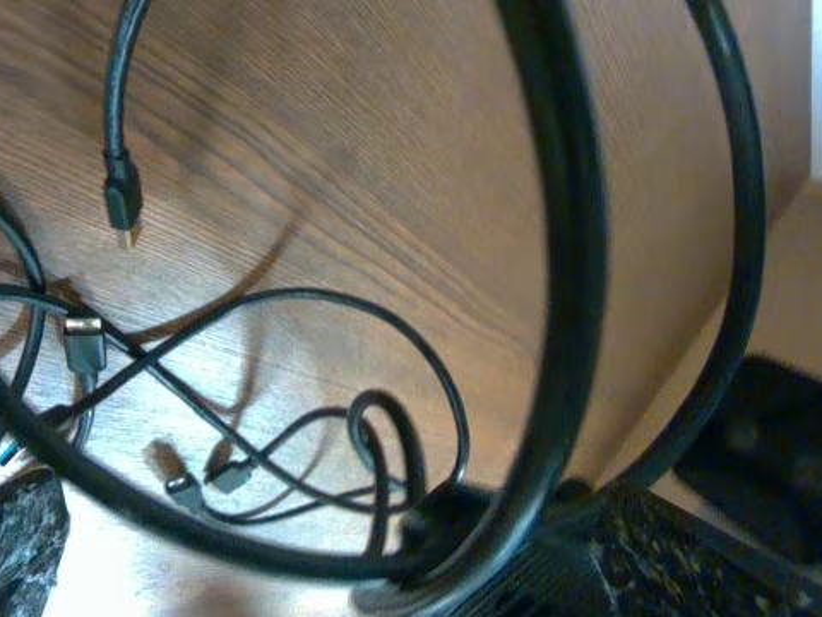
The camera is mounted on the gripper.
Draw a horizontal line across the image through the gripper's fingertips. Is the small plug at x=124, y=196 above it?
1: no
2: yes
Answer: 2
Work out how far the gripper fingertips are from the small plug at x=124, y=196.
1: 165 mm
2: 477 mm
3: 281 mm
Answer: 1
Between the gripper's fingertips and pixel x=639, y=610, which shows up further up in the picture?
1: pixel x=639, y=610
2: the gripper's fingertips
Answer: 2
